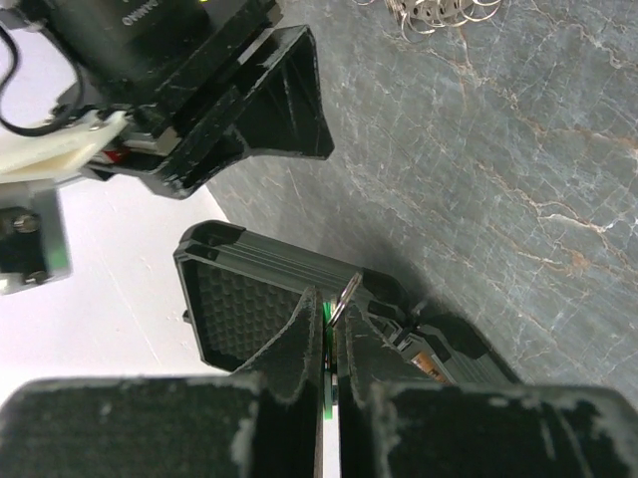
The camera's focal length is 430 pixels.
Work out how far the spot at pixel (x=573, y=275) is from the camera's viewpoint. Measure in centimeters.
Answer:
26.9 cm
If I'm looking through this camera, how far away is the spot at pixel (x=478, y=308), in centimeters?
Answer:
36.0 cm
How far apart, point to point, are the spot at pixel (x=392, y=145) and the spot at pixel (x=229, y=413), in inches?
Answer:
13.7 in
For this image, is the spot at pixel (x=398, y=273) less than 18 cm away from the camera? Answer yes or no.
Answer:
No
